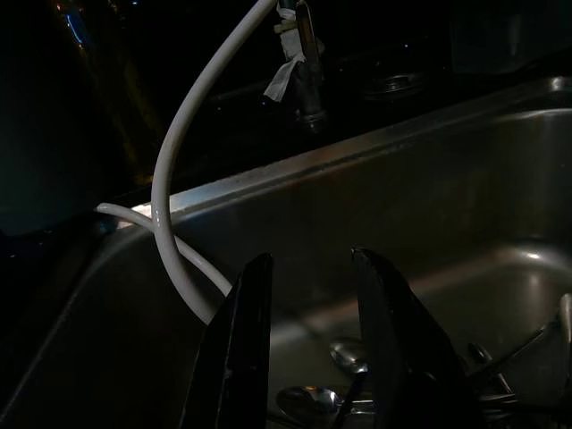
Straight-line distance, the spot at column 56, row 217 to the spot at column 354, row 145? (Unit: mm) 311 millimetres
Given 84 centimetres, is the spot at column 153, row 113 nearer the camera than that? yes
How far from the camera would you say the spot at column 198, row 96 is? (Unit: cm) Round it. 26 centimetres
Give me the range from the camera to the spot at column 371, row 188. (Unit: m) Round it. 0.40 metres
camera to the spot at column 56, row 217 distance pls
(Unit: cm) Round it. 35 centimetres
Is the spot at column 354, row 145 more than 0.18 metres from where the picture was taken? yes
